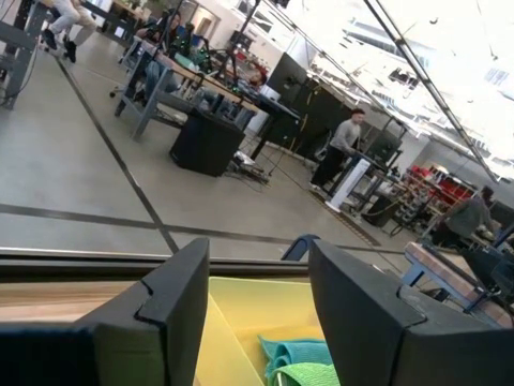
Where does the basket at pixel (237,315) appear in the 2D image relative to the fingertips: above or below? Below.
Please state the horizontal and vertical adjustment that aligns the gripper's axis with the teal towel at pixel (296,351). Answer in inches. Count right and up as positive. [2.1, -8.4]
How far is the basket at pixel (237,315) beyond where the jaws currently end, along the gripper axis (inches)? 7.8
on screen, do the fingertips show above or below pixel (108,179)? Below.
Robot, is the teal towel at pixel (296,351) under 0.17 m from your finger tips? Nope.
